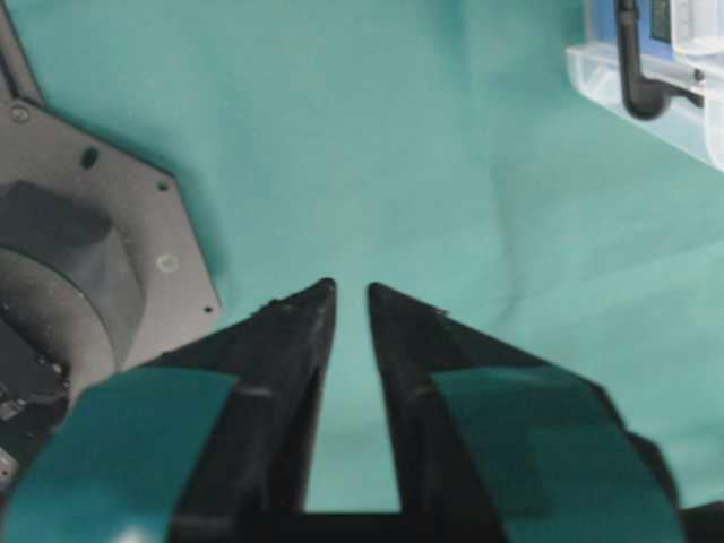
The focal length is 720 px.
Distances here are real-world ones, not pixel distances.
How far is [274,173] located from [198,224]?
0.054 metres

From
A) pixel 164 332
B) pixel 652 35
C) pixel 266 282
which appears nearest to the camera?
pixel 164 332

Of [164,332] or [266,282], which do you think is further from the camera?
[266,282]

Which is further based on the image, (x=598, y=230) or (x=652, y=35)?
(x=598, y=230)

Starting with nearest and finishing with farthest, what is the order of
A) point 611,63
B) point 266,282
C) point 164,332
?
1. point 164,332
2. point 611,63
3. point 266,282

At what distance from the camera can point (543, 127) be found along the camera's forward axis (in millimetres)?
428

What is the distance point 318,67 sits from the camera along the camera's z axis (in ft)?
1.297

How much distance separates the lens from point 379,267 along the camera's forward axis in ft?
1.482

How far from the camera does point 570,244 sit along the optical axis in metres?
0.464

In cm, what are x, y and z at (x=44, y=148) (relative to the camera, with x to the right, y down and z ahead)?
(-16.2, -6.2, 38.1)

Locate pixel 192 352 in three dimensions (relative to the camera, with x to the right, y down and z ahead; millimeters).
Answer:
(-27, 15, 126)

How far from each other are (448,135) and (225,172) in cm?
13.1

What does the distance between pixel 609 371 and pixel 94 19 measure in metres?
0.347

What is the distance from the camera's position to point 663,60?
302mm

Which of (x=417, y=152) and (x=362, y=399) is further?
(x=362, y=399)

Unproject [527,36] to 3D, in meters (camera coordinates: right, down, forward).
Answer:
(0.100, -0.129, 0.404)

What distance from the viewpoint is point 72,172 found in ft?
1.280

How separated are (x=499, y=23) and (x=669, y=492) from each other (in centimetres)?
35.2

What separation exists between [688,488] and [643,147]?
394 millimetres

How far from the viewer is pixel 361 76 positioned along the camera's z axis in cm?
40.0

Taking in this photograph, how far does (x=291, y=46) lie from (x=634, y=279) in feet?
0.894

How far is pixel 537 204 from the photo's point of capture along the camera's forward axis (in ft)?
1.470

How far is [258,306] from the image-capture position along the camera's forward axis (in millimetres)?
452
